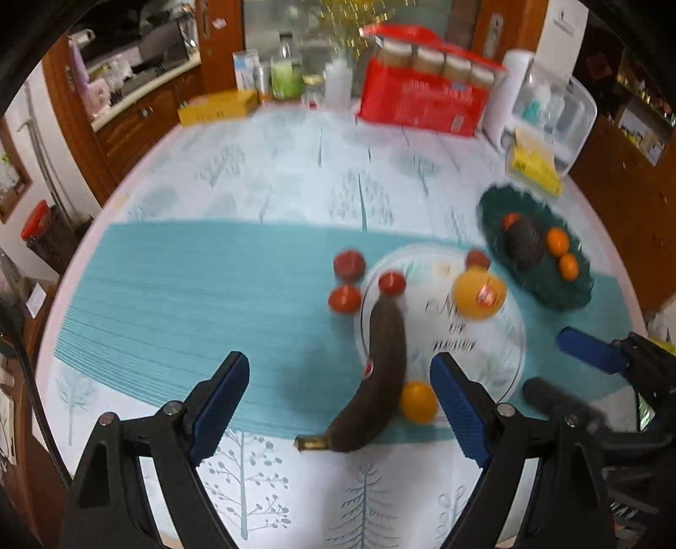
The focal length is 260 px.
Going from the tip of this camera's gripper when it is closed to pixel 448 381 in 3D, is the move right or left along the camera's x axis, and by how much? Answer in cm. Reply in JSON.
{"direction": "right", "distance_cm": 4.5}

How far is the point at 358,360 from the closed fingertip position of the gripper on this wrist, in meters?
0.097

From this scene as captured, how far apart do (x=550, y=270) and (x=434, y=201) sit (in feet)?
0.673

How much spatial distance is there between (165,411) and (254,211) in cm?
27.8

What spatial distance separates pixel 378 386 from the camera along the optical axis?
18.0 cm

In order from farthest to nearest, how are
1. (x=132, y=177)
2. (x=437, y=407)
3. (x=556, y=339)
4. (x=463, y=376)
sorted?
1. (x=132, y=177)
2. (x=556, y=339)
3. (x=437, y=407)
4. (x=463, y=376)

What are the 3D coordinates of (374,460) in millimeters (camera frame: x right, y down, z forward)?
(31, 142, 176)

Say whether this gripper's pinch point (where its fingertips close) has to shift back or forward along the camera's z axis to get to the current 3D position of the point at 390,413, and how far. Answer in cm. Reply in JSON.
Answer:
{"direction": "forward", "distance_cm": 4.7}

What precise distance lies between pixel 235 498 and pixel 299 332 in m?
0.165

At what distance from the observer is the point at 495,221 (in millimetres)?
315

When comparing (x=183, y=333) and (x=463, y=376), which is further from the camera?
(x=183, y=333)

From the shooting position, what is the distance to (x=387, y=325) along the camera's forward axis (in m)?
0.209

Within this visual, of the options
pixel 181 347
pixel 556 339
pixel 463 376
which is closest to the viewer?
pixel 463 376

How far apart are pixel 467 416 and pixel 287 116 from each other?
583 millimetres

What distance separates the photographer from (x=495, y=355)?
227mm

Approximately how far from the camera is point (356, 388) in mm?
208

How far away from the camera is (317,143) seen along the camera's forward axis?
400mm

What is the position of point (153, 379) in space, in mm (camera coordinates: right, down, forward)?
(-176, 89, 192)

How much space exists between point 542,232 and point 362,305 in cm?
25.1

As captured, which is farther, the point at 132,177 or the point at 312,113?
the point at 312,113

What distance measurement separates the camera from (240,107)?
0.437 metres

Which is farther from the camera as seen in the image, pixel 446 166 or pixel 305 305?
pixel 446 166

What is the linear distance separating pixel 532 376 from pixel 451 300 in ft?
0.437

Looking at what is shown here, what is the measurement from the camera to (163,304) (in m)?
0.233

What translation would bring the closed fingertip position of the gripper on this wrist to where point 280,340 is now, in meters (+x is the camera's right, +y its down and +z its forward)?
(-0.050, 0.014, 0.095)

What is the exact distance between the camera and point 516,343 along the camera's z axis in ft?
0.766

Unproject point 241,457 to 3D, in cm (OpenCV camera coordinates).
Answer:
(-7.8, 14.0, 16.9)
